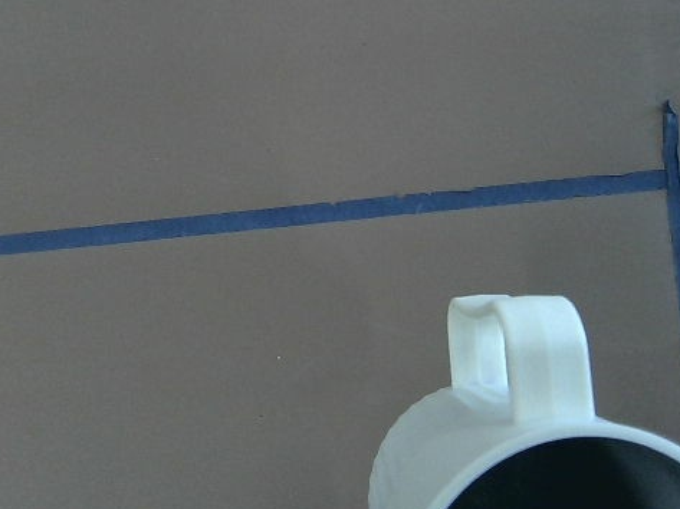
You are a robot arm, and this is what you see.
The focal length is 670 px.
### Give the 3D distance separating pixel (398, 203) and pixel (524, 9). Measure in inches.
4.5 inches

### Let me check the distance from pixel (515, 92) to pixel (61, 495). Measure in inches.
11.9 inches

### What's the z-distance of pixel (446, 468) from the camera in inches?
7.4 inches

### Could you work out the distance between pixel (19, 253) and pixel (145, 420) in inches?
4.2 inches

